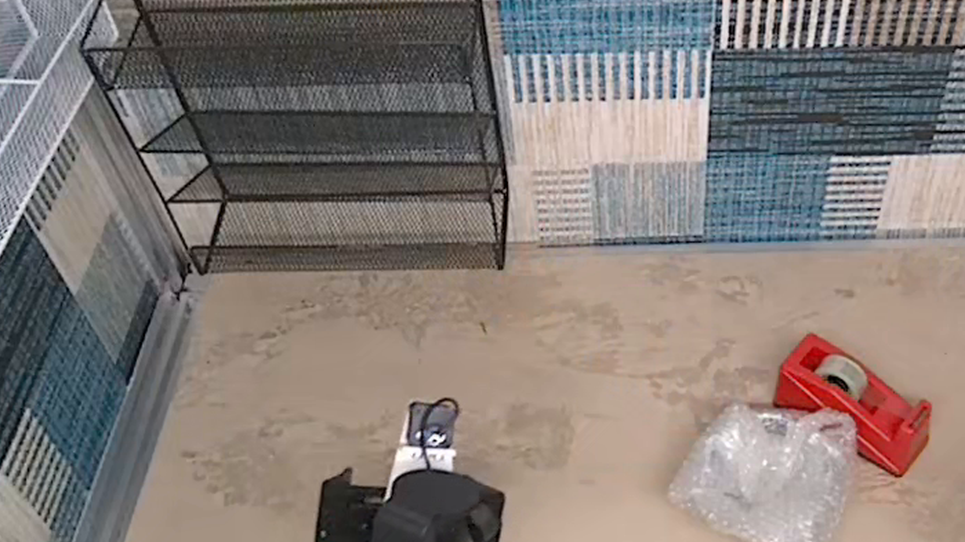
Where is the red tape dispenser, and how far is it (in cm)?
(893, 428), 100.7 cm
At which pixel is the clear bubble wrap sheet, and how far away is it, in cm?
(769, 482), 97.6 cm
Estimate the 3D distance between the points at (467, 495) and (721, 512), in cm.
30.9
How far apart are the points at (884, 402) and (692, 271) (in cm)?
29.5
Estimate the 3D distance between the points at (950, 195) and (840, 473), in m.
0.445
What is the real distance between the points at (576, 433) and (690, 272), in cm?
26.1
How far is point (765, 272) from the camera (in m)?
1.242
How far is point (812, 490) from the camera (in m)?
0.942
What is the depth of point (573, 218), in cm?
123.7
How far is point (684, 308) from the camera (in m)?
1.182
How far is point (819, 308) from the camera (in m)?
1.188
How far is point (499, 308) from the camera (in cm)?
118.0
